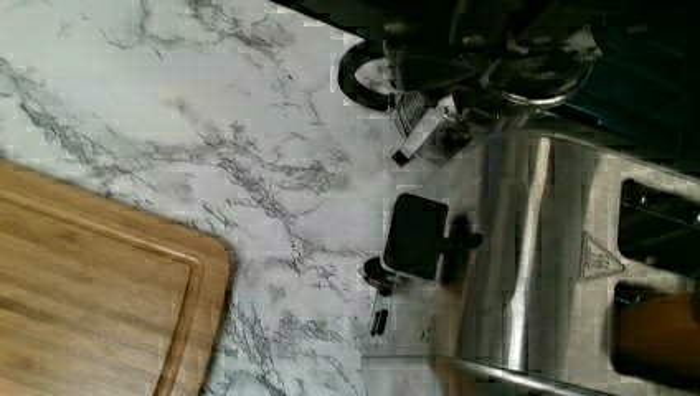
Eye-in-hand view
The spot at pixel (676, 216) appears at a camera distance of 253 mm.
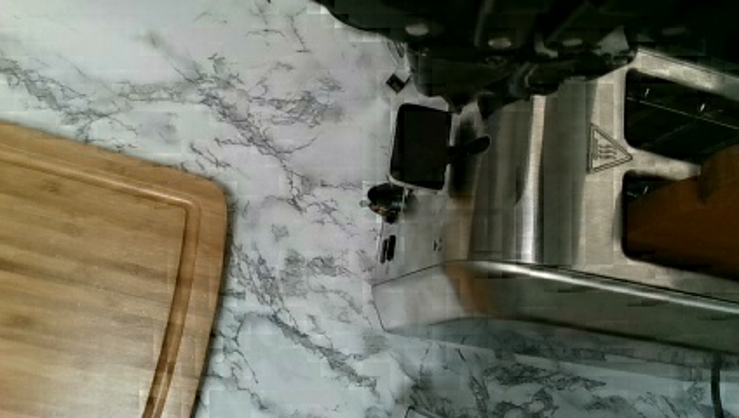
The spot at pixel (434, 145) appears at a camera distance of 242 mm.
